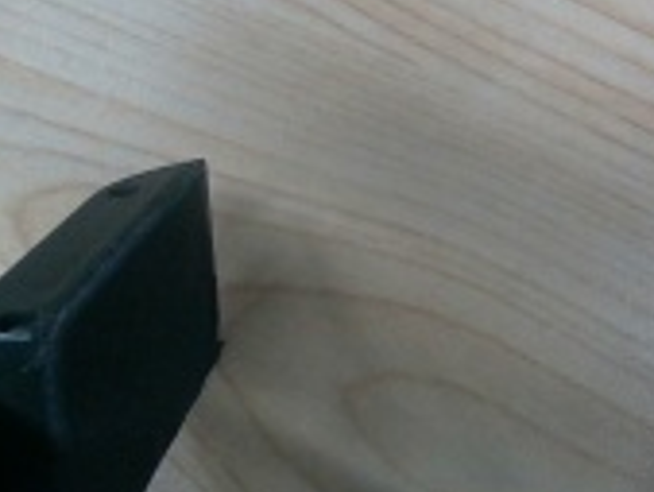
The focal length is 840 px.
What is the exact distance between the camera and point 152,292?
7.9cm

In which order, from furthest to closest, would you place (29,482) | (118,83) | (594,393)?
(118,83) > (594,393) > (29,482)

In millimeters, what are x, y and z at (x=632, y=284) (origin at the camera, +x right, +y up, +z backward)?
(38, -5, -102)

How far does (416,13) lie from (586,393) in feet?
0.20

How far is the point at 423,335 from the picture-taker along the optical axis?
103 millimetres

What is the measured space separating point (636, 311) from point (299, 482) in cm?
4.5

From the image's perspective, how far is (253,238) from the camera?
0.366ft

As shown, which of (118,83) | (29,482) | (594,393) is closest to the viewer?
(29,482)

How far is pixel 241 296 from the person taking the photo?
10.9cm

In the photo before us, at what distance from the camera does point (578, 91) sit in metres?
0.11

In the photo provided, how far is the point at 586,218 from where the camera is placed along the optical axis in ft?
0.35

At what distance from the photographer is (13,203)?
4.66 inches

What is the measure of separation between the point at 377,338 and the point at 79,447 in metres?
0.04

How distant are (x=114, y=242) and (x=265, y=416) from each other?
3.6 cm

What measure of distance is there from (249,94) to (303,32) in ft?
0.04

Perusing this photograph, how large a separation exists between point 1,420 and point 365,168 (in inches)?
2.37

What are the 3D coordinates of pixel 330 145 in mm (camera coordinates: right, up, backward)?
(1, 14, -115)

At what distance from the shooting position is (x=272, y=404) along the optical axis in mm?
103

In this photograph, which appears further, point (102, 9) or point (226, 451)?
point (102, 9)

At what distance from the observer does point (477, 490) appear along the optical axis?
9.5 centimetres

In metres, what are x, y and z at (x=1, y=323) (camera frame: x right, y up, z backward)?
(-0.023, -0.005, -0.066)

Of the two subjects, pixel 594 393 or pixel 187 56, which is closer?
pixel 594 393

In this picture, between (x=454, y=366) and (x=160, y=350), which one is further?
(x=454, y=366)
